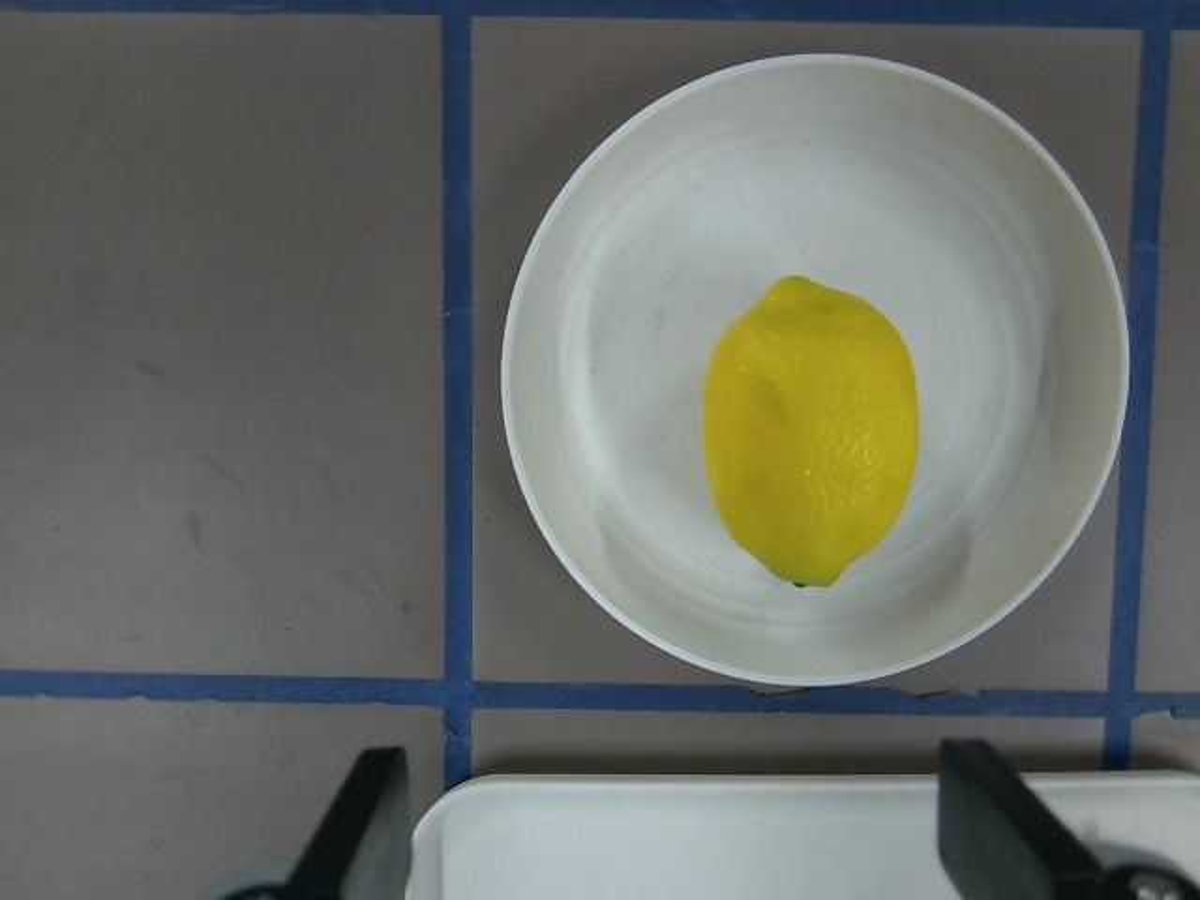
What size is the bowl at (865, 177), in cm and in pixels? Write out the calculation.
True size ≈ 20.0 cm
Opposite edges: (814, 55), (814, 683)
Size in the image = 683 - 55 = 628 px
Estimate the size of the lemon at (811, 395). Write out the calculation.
True size ≈ 8.9 cm
Opposite edges: (811, 282), (811, 584)
Size in the image = 584 - 282 = 302 px
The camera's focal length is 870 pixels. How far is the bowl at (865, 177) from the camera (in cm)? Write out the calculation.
Distance = focal length · true size / size in the image = 870 · 20.0 / 628 = 27.7 cm
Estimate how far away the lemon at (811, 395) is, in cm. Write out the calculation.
Distance = focal length · true size / size in the image = 870 · 8.9 / 302 = 25.6 cm
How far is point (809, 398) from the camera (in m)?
0.24
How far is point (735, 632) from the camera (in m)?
0.30
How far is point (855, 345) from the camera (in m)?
0.24
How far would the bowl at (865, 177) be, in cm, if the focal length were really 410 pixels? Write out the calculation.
Distance = focal length · true size / size in the image = 410 · 20.0 / 628 = 13.1 cm
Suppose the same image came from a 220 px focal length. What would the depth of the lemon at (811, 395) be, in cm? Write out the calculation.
Distance = focal length · true size / size in the image = 220 · 8.9 / 302 = 6.5 cm
